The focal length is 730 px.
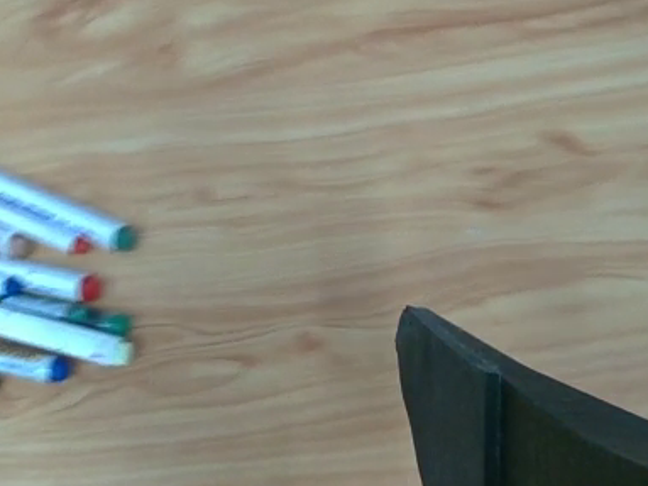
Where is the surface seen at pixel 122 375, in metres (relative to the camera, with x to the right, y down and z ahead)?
(-0.090, 0.059, 0.317)

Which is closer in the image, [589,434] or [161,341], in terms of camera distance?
[589,434]

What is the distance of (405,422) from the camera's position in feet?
1.011

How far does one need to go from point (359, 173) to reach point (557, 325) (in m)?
0.104

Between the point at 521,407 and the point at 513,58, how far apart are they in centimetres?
27.5

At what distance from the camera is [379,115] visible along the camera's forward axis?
0.340 metres

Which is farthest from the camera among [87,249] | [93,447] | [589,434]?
[87,249]

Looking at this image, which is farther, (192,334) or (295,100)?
(295,100)

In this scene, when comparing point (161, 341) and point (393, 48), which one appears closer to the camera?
point (161, 341)

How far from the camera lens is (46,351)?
0.317 metres

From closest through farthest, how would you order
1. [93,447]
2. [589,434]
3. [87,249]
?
[589,434], [93,447], [87,249]

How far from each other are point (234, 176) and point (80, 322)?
9.7 cm

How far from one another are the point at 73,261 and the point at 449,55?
0.199 m

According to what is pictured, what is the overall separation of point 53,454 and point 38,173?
13.4 cm

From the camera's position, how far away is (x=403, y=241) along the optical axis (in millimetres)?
326

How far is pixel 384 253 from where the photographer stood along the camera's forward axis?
0.325m

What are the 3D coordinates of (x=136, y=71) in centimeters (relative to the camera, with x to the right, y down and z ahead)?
(-9.4, -8.5, 35.2)

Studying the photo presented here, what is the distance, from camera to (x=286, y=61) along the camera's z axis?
1.145 ft

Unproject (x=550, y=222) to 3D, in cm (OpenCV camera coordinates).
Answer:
(9.4, -0.9, 32.5)

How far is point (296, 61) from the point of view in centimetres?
34.9

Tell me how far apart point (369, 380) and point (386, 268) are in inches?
1.91

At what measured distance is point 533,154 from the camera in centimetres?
33.3

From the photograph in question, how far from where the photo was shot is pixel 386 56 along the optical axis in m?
0.347
